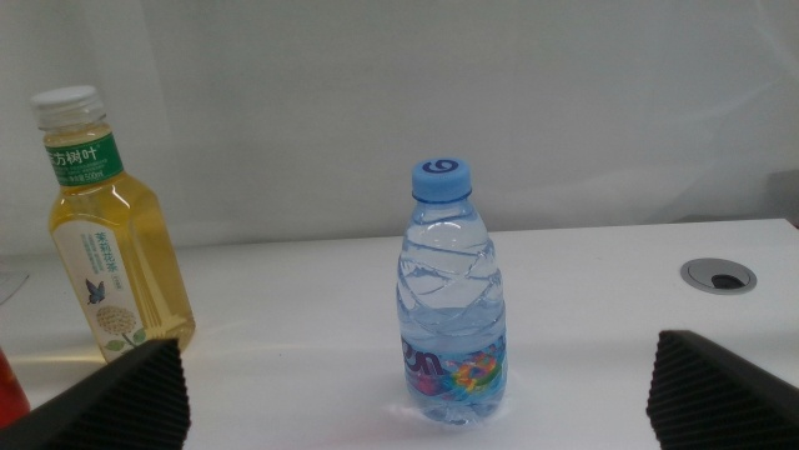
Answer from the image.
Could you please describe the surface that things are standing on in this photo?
They are standing on a plain white tabletop with a light-coloured panel behind it.

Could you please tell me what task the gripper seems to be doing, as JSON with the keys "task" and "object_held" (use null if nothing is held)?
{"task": "possibly approaching a clear bottle with a blue cap to grasp it", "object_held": null}

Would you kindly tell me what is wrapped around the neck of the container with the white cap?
A green label

Are my fingertips within 420 mm of the yellow bottle at pixel x=114, y=255? Return a boolean.
true

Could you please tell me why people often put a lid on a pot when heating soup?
A lid keeps the heat in, so the soup warms up faster.

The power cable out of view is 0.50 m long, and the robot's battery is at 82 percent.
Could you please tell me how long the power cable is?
0.50 m

